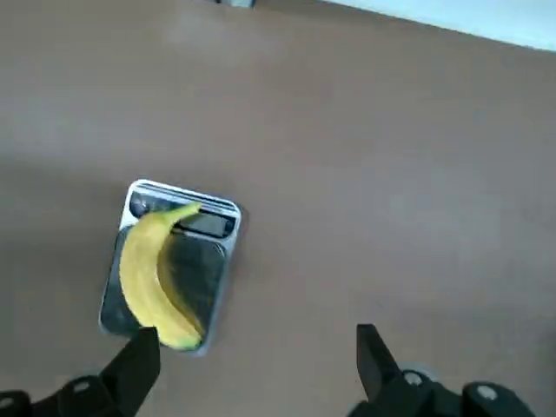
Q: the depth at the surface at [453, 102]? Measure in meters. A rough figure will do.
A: 0.43 meters
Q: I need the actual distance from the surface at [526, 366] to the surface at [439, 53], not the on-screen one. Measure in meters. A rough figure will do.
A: 0.43 meters
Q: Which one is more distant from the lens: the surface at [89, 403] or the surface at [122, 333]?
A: the surface at [122, 333]
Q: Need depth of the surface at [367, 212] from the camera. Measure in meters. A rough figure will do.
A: 0.44 meters
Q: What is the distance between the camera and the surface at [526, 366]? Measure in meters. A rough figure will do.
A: 0.44 meters
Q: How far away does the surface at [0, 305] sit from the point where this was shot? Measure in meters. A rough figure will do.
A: 0.44 meters
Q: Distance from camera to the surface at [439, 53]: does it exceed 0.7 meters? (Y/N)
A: N
